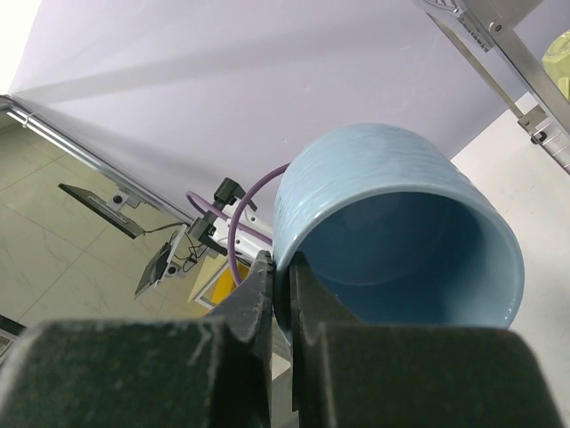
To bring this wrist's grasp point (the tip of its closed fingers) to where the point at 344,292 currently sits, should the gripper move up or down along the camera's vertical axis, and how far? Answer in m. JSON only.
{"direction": "down", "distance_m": 0.025}

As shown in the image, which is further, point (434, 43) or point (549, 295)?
point (434, 43)

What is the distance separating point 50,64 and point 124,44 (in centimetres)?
19.5

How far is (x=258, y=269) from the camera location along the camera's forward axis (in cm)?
11.7

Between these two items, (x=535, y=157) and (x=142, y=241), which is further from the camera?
(x=142, y=241)

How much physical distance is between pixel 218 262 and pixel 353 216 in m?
2.36

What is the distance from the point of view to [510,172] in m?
0.61

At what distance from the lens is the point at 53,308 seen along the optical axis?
2430 millimetres

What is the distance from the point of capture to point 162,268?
3.022ft

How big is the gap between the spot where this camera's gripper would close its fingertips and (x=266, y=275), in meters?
0.04

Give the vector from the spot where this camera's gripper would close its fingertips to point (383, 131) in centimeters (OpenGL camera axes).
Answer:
(4.7, 5.8, -1.4)

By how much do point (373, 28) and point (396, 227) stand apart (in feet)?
2.25

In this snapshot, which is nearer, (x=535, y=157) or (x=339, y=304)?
(x=339, y=304)

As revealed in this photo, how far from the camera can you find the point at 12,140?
3.02 m

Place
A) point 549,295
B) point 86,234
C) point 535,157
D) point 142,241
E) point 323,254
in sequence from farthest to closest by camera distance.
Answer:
point 142,241 > point 86,234 > point 535,157 > point 549,295 > point 323,254

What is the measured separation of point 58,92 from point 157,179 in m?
0.31

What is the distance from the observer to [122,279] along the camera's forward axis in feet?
9.48

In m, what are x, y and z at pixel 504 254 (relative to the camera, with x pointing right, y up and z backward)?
(0.083, -0.014, -0.130)

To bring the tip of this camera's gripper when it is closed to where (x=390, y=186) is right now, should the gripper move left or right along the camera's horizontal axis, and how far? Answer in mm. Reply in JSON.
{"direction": "right", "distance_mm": 35}

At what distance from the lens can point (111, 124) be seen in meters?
0.87

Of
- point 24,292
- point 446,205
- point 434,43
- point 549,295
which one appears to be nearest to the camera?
point 446,205

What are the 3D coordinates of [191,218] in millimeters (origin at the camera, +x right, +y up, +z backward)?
(-277, -5, -1008)

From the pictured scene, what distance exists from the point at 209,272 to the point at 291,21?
2047mm

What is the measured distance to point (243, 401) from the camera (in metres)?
0.06

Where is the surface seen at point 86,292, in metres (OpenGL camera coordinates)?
(-1.534, -0.587, -2.642)

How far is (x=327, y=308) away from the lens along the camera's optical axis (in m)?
0.09

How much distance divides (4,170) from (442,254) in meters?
3.57
